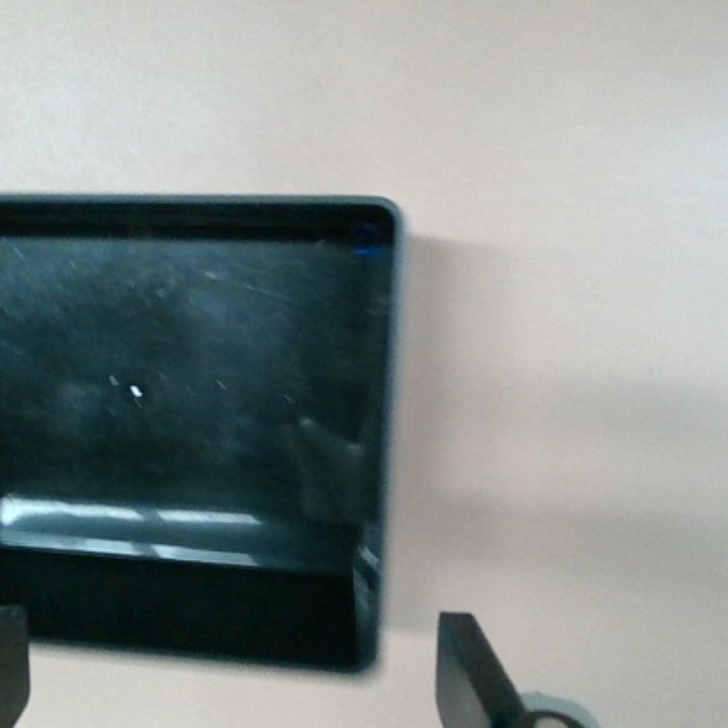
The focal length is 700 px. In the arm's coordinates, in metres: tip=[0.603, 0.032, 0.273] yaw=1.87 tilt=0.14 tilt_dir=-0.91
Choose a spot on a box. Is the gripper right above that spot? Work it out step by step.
Box: at (98, 413)
Where the gripper would land: (321, 403)
Gap right in the picture ≈ -0.138 m
Gap up in the picture ≈ -0.007 m
Picture right, in the arm's axes = (cos(yaw), sin(yaw)) = (cos(1.87), sin(1.87)) = (-0.295, 0.956)
Picture up, in the arm's axes = (-sin(yaw), cos(yaw)) = (-0.956, -0.295)
Move = gap right · picture right + gap up · picture up = -0.138 · (-0.295, 0.956) + (-0.007) · (-0.956, -0.295) = (0.047, -0.130) m
New position = tip + move = (0.603, 0.032) + (0.047, -0.130) = (0.650, -0.098) m
Distance to move = √(0.047² + (-0.130)²) = 0.138 m
Lined up (within 0.02 m)? 0.138 ≥ 0.02, so no
